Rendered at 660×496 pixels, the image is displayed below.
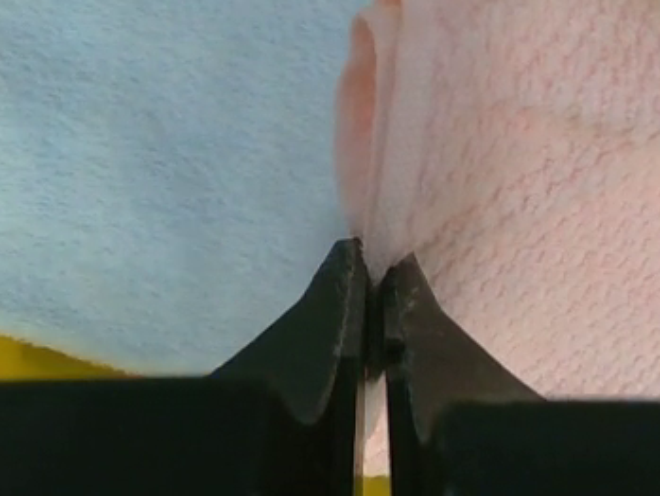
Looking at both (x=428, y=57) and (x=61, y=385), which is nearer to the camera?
(x=61, y=385)

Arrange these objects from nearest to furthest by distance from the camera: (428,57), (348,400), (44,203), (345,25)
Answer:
(348,400) → (428,57) → (345,25) → (44,203)

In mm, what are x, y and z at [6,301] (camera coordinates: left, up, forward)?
(88, -14, 210)

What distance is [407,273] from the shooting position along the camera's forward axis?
124 mm

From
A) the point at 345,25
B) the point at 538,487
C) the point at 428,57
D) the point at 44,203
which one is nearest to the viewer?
the point at 538,487

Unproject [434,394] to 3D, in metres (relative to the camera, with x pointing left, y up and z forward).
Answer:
(-0.011, -0.015, 0.077)

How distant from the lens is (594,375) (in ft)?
0.56

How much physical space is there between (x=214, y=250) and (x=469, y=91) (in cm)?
8.0

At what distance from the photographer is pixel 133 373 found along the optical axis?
20.9 cm

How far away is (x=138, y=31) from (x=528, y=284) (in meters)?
0.11

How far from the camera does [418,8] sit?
148 millimetres

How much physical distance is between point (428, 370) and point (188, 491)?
5.5 cm

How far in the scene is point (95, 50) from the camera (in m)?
0.19

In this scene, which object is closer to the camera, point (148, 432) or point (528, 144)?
point (148, 432)

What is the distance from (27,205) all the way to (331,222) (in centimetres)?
8.2

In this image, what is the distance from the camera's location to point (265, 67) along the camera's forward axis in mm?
181

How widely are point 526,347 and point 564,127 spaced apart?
0.166 ft

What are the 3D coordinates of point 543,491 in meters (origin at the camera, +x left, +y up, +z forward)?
(-0.009, -0.010, 0.032)

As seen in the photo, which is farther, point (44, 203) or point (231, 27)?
point (44, 203)

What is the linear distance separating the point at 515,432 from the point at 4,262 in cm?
19.9

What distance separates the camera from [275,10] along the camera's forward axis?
0.582ft

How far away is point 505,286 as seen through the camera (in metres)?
0.17

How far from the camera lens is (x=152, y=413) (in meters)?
0.04
